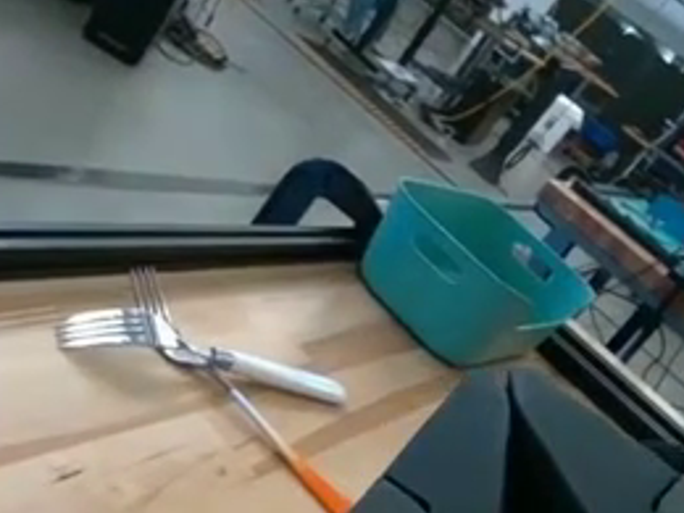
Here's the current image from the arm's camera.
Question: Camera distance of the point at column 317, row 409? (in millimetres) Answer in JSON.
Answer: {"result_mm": 475}

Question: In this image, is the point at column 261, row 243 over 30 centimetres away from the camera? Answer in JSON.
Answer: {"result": true}

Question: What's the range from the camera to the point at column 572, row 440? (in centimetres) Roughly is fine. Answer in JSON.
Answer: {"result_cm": 8}

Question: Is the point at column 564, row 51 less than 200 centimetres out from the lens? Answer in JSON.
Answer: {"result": false}

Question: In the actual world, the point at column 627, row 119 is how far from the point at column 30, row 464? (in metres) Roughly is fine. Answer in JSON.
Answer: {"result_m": 4.73}

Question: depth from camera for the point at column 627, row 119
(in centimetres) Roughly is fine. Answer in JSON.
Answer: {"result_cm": 465}

